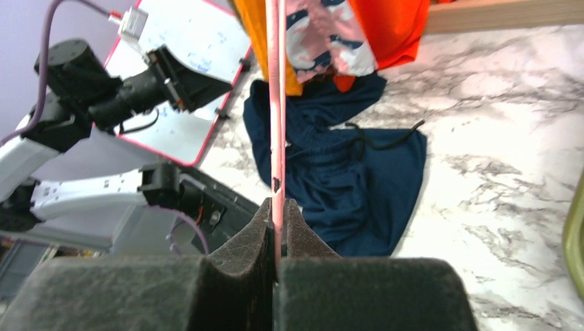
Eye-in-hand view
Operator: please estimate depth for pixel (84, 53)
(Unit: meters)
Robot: Around 0.384 m.
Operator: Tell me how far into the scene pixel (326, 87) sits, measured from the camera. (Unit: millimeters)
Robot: Maybe 603 mm.
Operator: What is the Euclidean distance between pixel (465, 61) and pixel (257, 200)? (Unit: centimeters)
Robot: Around 45.3 cm.
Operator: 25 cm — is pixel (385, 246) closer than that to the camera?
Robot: No.
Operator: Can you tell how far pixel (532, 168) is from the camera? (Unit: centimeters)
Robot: Its depth is about 38.2 cm.
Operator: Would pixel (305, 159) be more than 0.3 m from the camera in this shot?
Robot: Yes.
